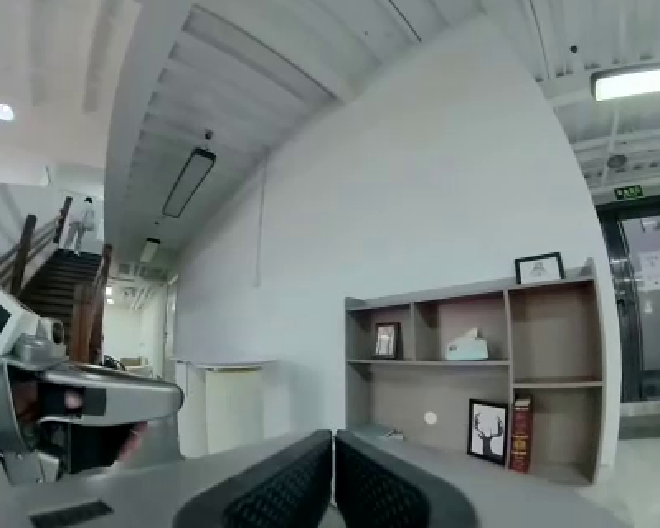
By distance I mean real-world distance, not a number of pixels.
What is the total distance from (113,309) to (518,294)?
6040mm

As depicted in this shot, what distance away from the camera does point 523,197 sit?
2.459ft

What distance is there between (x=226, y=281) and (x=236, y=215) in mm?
705

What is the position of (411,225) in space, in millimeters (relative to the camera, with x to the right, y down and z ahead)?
(350, -174, 1058)

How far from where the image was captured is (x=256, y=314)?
182.2 cm

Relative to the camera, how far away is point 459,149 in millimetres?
975

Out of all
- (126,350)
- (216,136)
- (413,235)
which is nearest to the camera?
(413,235)

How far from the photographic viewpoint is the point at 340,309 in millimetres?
1227

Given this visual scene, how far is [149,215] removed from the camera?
125.32 inches

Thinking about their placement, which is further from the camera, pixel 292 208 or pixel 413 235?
pixel 292 208

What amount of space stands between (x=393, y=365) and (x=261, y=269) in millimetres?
1310

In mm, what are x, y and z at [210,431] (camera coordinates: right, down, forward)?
(-585, 772, 949)

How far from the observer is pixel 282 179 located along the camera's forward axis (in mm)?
2006

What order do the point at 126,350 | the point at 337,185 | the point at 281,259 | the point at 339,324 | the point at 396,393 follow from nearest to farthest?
the point at 396,393, the point at 339,324, the point at 337,185, the point at 281,259, the point at 126,350

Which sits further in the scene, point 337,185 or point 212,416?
point 337,185

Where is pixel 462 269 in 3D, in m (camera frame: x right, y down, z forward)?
(0.486, 0.009, 0.852)

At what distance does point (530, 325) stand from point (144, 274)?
5.799 m

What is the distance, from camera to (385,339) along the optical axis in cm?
98.1

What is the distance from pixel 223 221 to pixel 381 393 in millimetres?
2614

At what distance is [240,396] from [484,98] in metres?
1.758

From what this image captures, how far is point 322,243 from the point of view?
57.22 inches

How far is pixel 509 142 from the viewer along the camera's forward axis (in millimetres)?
825

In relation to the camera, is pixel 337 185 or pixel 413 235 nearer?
pixel 413 235
